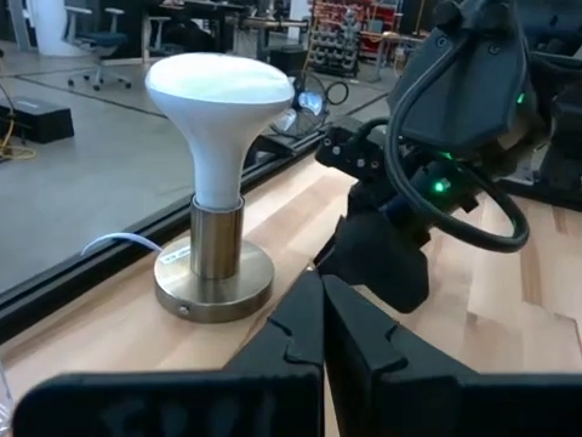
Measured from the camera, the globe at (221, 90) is 22.3 centimetres away.
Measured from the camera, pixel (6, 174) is 223.8 centimetres away.
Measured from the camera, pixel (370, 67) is 509.4 centimetres away.
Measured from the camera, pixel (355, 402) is 7.1 centimetres away.
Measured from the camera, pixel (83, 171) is 236.6 centimetres away.
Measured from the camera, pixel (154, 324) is 28.0 centimetres away.
